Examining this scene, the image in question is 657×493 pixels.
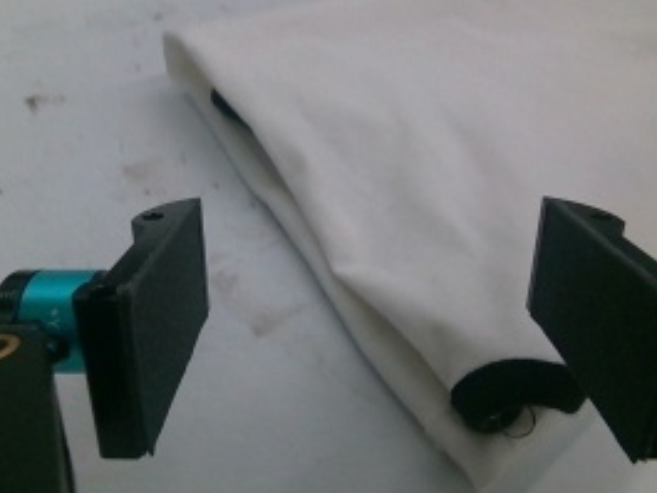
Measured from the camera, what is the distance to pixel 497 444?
0.434ft

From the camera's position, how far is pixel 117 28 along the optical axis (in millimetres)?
225

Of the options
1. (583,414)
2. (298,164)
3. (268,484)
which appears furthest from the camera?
(298,164)

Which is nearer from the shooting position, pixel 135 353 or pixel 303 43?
pixel 135 353

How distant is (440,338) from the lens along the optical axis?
0.458ft

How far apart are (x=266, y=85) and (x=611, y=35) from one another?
21.8 cm

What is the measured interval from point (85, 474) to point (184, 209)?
0.06 meters

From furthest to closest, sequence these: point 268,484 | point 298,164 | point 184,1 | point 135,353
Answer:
point 184,1 > point 298,164 > point 268,484 > point 135,353

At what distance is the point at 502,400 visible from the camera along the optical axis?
0.412 ft

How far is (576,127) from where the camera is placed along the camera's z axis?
23.3 cm

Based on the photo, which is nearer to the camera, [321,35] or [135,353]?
[135,353]

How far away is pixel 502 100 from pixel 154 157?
14.8 cm

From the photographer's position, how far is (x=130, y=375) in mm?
73

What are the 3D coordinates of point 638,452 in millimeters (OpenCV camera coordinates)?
(44, 29, 78)

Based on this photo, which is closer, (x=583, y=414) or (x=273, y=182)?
(x=583, y=414)

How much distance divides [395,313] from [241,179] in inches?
2.77

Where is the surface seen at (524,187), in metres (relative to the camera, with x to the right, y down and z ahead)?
(0.071, -0.022, 0.196)

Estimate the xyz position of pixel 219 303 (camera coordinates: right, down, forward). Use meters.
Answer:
(-0.030, 0.015, 0.147)

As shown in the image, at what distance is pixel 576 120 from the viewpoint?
0.24m

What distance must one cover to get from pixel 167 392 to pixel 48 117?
0.14 meters

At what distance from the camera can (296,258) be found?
16.2cm

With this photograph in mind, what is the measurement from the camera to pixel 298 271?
159mm
